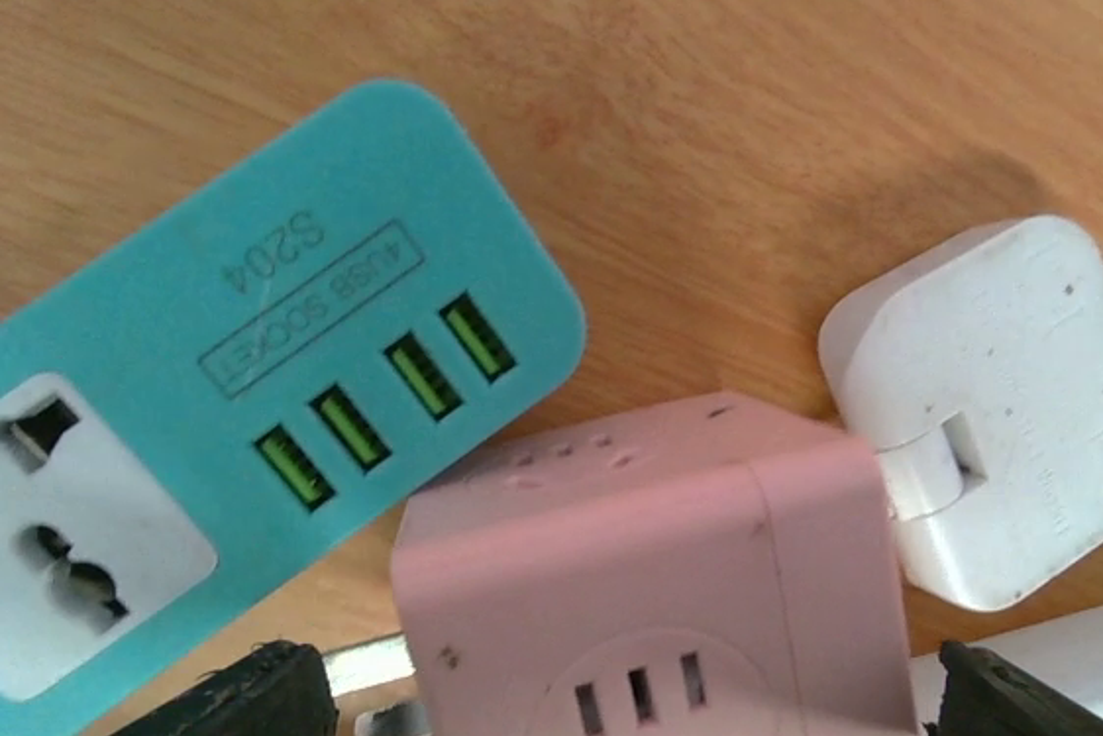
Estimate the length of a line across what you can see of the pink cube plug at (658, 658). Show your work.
Actual size ≈ 5.7 cm
Edges: (424, 694), (905, 621)
Size in pixels = sqrt((905 - 424)^2 + (694 - 621)^2) = 487 px
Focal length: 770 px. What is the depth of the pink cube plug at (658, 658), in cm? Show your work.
Distance from the camera = focal length * actual size / size in pixels = 770 * 5.7 / 487 = 9.0 cm
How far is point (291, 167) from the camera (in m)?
0.100
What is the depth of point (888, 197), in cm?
14.8
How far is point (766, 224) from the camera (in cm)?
14.5
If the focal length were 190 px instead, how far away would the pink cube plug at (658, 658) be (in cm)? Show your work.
Distance from the camera = focal length * actual size / size in pixels = 190 * 5.7 / 487 = 2.2 cm
